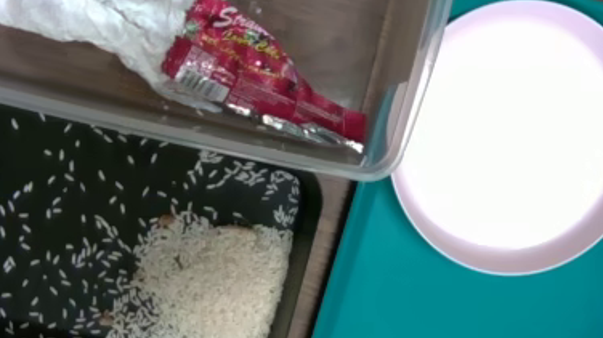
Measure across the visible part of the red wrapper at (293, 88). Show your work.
True size: about 12.3 cm
Edges: (183, 35), (365, 123)
Size in pixels = sqrt((365 - 183)^2 + (123 - 35)^2) = 202 px
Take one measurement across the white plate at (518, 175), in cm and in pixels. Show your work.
True size: about 18.6 cm
Edges: (482, 272), (577, 11)
Size in pixels = sqrt((577 - 482)^2 + (272 - 11)^2) = 278 px
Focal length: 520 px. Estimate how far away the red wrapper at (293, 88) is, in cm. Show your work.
Depth = focal length * true size / size in pixels = 520 * 12.3 / 202 = 31.7 cm
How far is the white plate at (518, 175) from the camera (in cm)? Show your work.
Depth = focal length * true size / size in pixels = 520 * 18.6 / 278 = 34.8 cm
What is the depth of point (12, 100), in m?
0.258
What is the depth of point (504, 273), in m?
0.374
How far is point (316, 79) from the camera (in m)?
0.353
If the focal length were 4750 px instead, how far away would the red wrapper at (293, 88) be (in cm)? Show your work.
Depth = focal length * true size / size in pixels = 4750 * 12.3 / 202 = 289.2 cm
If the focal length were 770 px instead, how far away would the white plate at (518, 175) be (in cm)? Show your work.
Depth = focal length * true size / size in pixels = 770 * 18.6 / 278 = 51.5 cm
